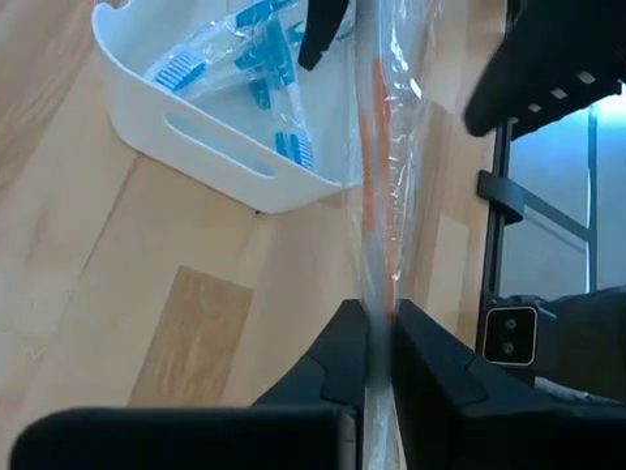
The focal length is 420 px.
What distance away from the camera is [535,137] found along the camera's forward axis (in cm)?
187.4

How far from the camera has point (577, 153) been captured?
2.011 meters

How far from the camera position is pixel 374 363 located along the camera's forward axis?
0.089 m

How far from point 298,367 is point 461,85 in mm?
394

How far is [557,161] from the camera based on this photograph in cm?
191.4

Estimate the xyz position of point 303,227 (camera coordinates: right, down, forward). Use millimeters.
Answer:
(-6, -5, 285)

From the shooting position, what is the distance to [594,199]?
198.2cm

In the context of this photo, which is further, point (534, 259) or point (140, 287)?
point (534, 259)

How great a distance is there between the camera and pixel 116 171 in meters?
0.242

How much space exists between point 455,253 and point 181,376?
0.743ft

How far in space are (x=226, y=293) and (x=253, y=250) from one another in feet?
0.104

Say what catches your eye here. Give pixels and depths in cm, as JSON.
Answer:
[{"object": "wrapped orange toothbrush", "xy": [372, 170], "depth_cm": 10.4}]

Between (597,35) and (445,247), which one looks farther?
(445,247)

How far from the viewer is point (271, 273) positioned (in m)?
0.268

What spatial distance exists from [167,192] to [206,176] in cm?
2.5

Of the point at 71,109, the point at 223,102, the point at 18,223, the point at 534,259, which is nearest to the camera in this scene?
the point at 18,223

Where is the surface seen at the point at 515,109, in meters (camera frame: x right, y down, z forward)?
(0.051, -0.032, 0.103)

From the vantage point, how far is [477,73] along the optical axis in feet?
1.354
